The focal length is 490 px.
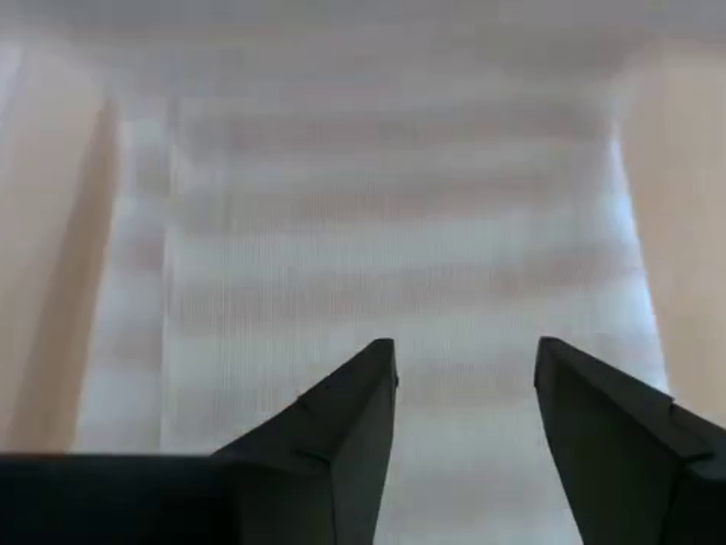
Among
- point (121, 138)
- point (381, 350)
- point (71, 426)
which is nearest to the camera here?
point (381, 350)

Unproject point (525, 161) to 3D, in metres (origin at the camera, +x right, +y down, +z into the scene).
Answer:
(0.062, -0.042, 0.182)

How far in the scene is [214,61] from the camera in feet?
0.67

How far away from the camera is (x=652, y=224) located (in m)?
0.17

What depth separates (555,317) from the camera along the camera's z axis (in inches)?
6.38

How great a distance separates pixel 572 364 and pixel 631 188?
122 mm

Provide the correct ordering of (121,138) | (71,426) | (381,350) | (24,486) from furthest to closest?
(121,138)
(71,426)
(381,350)
(24,486)

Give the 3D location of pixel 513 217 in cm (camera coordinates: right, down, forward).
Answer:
(5.5, -2.0, 17.5)

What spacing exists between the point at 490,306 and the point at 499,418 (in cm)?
3.7

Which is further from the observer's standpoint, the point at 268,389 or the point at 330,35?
the point at 330,35

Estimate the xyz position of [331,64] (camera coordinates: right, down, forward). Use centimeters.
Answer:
(-1.2, -8.4, 20.0)

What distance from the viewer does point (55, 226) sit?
0.18 meters

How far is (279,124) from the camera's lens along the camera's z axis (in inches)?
7.55

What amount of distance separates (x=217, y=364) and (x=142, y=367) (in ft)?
0.07

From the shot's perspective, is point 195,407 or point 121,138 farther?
point 121,138

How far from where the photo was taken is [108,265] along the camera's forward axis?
0.18 meters

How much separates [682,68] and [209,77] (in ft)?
0.64

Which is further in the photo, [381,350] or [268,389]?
[268,389]

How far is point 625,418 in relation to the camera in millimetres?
64

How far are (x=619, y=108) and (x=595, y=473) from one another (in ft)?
0.54

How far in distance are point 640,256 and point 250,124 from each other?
153mm

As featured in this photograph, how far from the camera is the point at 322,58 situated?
0.20 meters

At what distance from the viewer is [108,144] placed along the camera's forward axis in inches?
7.55
